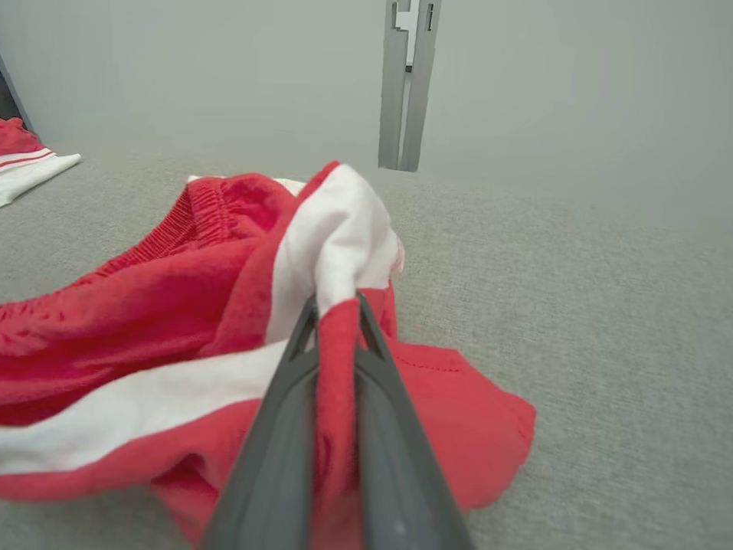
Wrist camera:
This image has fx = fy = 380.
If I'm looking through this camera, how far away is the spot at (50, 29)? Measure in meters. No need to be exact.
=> The spot at (50, 29) sits about 0.72 meters away.
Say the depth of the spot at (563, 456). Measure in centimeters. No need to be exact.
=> 17 centimeters from the camera.
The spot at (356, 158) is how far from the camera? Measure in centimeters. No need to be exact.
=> Depth: 72 centimeters.
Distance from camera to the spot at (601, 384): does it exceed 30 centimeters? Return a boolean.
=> False
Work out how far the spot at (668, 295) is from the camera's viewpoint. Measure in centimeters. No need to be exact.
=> 25 centimeters from the camera.
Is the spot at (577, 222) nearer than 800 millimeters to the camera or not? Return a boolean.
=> True
